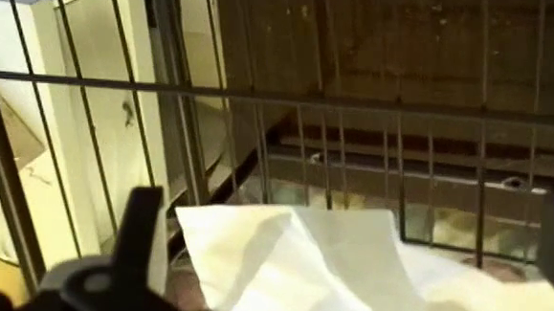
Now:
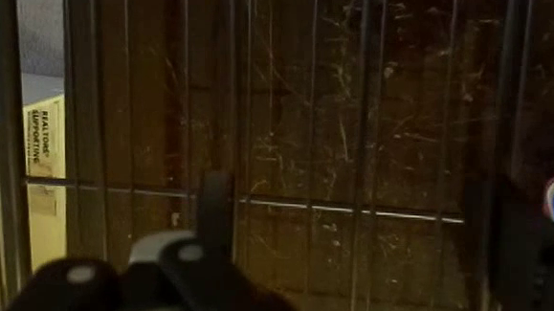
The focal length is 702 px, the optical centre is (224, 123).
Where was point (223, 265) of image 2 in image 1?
on the gripper
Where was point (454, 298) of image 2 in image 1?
[553, 63]
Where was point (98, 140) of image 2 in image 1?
out of view
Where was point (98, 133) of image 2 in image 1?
out of view
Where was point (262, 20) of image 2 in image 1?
out of view
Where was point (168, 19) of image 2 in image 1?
out of view
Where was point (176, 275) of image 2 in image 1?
on the gripper
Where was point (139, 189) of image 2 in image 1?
out of view
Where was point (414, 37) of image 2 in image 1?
out of view
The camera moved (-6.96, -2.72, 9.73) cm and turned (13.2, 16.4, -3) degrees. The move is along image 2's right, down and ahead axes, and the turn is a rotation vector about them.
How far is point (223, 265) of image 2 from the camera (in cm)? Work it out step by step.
Same point in image 1: it moves with the camera, so can't triangulate
Depth by eye ≈ 11.9 cm
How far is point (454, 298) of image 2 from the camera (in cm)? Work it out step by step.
Same point in image 1: (553, 63)
Lens distortion: small
Corrected for the turn = (553, 63) rotated by (-13.2, -16.4, 3) degrees = (331, 236)
Shift in x = 331 - 454 = -123 px
Pixels from centre = 331 - 224 = 107 px
Depth = (focal length * move right - pixels from centre * move ahead) / shift = (702 * (-6.96) - 107 * 9.73) / (-123) = (-4885.92 - 1041.11) / (-123) = -5927.03 / (-123) = 48.2 cm
